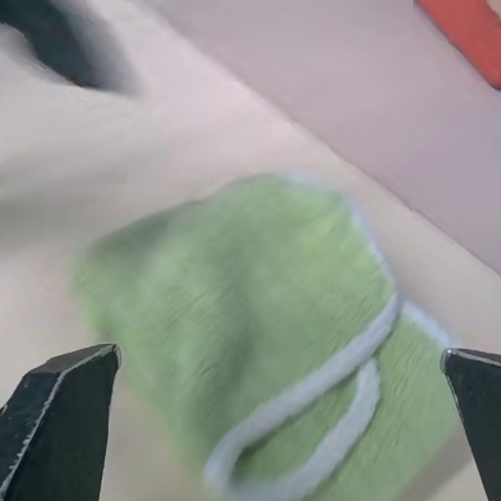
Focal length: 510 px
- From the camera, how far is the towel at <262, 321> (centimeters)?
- 26.0cm
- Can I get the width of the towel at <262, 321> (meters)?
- 0.195m
